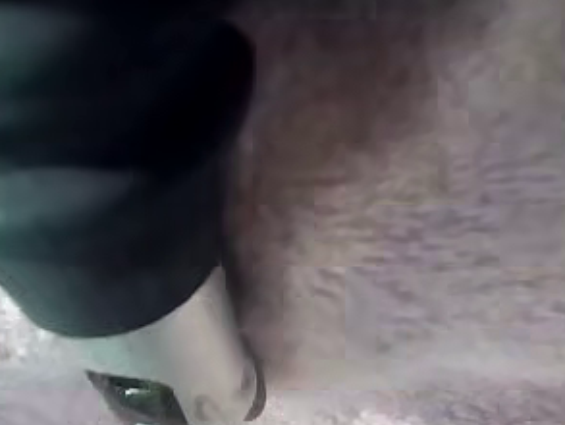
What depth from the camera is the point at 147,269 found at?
6.9 centimetres

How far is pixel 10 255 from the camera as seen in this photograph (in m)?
0.059

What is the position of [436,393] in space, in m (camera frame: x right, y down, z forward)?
(0.031, 0.036, 0.116)

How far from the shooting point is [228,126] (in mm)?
67

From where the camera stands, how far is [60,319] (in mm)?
68

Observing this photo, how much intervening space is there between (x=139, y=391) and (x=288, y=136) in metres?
0.042

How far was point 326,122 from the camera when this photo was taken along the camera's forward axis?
3.35 inches

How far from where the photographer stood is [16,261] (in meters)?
0.060

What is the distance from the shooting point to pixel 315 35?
3.36 inches

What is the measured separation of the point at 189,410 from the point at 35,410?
5.3 centimetres

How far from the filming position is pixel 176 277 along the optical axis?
0.072m

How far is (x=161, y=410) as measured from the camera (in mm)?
81

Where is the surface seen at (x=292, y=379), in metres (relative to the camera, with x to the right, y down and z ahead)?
(0.002, 0.034, 0.117)

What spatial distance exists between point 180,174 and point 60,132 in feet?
0.047

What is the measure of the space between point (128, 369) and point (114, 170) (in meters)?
0.032

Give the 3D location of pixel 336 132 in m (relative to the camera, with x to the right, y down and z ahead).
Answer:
(0.008, -0.011, 0.085)
